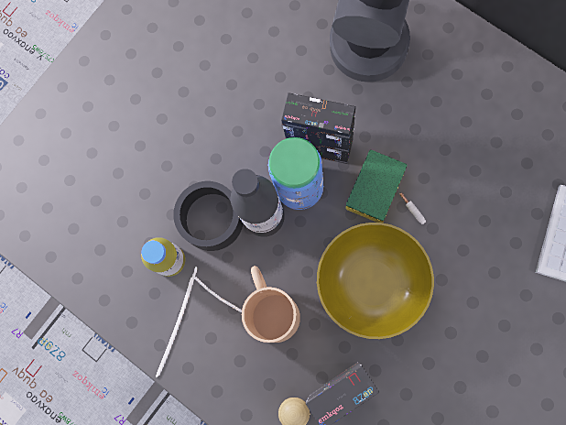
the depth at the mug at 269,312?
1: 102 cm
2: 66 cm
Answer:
1
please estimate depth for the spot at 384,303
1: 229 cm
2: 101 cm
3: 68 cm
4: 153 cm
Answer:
2
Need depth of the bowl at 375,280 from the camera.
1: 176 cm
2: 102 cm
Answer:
2
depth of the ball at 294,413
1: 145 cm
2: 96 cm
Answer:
2
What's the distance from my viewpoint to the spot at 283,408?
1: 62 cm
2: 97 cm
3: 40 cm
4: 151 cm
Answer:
2
